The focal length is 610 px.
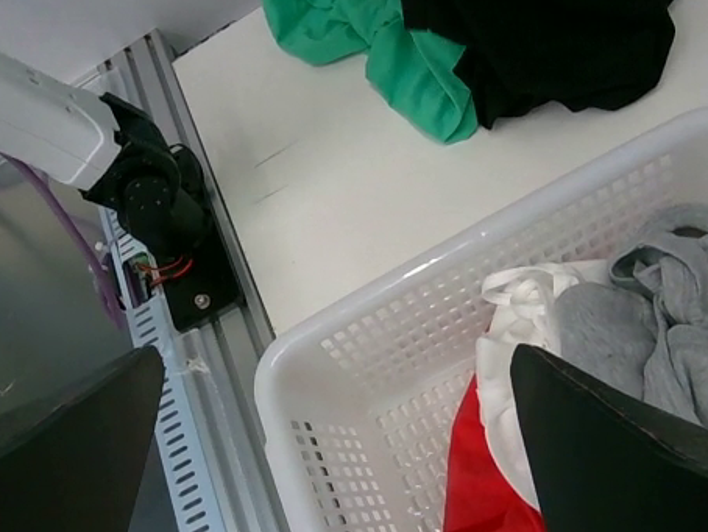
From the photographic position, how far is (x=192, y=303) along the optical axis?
21.40 inches

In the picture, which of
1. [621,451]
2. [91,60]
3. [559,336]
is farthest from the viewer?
[91,60]

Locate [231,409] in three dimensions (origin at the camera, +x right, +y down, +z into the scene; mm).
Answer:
(-102, 119, 499)

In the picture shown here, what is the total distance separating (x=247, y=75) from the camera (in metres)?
0.665

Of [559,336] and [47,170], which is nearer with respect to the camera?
[559,336]

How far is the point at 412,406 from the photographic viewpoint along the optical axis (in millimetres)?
453

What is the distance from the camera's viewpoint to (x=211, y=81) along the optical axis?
2.232ft

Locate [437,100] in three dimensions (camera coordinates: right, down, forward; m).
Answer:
(0.072, -0.143, 0.535)

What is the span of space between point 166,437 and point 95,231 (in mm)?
254

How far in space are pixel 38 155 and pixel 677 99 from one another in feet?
1.598

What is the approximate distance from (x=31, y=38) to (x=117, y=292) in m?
0.338

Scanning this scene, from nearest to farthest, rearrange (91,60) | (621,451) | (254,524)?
(621,451) → (254,524) → (91,60)

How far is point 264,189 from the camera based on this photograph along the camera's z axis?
590 mm

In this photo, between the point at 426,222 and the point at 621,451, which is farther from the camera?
the point at 426,222

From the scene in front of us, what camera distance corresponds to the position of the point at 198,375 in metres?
0.523

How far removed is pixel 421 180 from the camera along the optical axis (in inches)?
21.09

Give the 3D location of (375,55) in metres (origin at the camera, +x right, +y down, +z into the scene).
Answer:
(0.019, -0.195, 0.571)

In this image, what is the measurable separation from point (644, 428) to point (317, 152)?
0.518 m

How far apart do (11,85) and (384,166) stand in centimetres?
30.0

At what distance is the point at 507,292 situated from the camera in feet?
1.273

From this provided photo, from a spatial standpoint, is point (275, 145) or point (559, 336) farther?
point (275, 145)

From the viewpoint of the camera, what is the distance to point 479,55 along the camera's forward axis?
0.500 m

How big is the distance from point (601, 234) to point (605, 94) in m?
0.151
